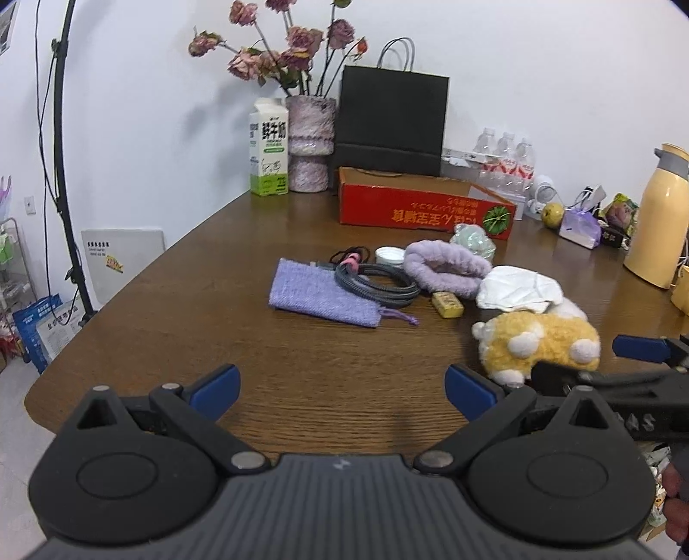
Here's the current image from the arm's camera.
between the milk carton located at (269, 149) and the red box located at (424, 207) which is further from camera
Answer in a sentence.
Ranking the milk carton located at (269, 149) and the red box located at (424, 207) by depth, the farther comes out as the milk carton.

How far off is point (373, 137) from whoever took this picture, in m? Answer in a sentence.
From the viewpoint of this photo, point (373, 137) is 0.705 meters away.

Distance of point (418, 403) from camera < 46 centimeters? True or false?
True

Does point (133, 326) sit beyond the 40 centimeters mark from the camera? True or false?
False

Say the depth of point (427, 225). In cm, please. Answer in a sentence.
Along the camera's viewing axis, point (427, 225) is 55.1 centimeters out.

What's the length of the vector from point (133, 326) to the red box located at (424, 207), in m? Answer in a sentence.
In the real scene, point (133, 326) and the red box located at (424, 207) are separated by 0.471 meters, point to point.

